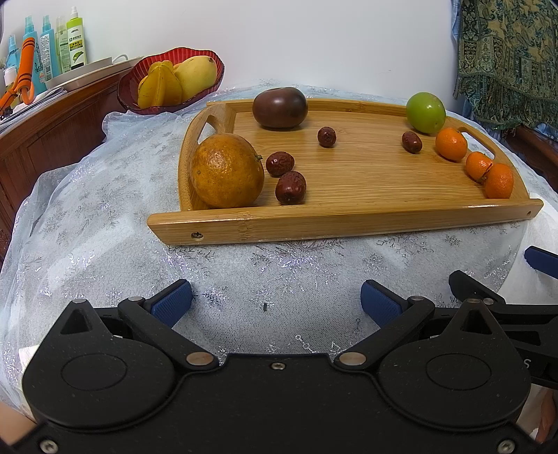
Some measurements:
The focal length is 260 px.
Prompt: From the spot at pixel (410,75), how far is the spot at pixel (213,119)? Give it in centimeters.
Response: 65.9

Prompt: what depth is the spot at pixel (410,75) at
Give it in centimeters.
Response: 61.6

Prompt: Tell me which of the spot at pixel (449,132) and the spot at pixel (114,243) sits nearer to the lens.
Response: spot at pixel (114,243)

